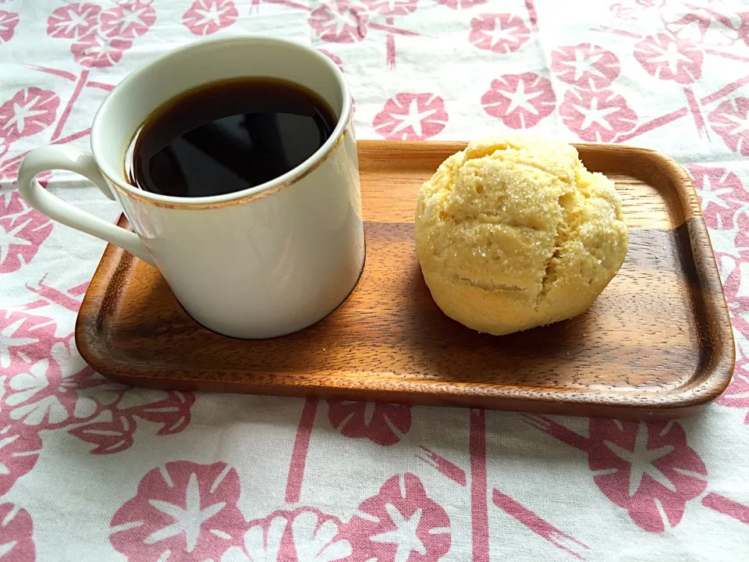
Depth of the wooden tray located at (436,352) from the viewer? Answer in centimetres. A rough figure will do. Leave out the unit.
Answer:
30
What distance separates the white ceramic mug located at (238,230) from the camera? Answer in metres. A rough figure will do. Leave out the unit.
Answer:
0.27
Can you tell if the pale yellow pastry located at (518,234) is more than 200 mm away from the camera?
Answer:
yes
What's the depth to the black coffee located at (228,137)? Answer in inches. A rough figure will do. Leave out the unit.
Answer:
12
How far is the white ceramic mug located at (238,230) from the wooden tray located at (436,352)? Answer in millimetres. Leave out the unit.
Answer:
80
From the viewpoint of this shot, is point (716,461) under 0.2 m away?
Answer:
no
